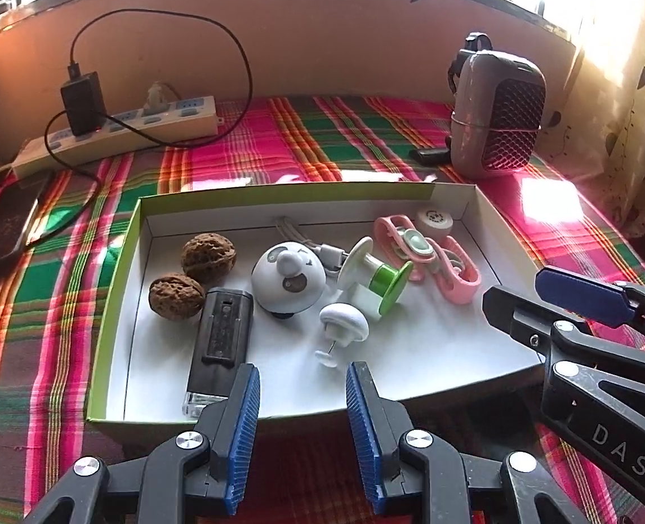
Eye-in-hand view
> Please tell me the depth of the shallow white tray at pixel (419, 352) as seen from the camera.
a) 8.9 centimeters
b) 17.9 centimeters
b) 17.9 centimeters
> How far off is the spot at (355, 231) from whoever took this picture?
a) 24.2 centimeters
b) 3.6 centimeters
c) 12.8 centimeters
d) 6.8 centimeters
a) 24.2 centimeters
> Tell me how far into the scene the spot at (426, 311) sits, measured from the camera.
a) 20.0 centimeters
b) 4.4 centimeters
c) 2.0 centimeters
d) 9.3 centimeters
a) 20.0 centimeters
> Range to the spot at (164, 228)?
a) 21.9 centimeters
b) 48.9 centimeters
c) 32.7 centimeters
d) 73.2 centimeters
a) 21.9 centimeters
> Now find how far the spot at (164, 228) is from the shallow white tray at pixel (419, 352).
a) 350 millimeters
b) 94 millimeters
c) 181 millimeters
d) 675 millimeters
c) 181 millimeters
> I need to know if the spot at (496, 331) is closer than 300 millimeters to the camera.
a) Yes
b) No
a) Yes
